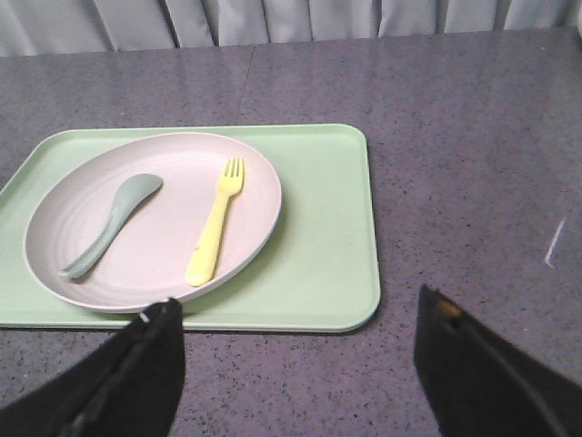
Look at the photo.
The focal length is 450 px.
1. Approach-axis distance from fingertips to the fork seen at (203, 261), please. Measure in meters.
0.235 meters
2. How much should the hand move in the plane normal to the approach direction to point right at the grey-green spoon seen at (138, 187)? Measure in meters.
left 0.151 meters / down 0.064 meters
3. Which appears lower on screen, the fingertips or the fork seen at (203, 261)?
the fingertips
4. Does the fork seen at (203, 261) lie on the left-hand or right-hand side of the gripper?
left
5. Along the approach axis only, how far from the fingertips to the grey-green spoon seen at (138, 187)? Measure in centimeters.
31.8 centimeters
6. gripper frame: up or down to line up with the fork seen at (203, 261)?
down
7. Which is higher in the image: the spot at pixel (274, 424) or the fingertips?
the fingertips
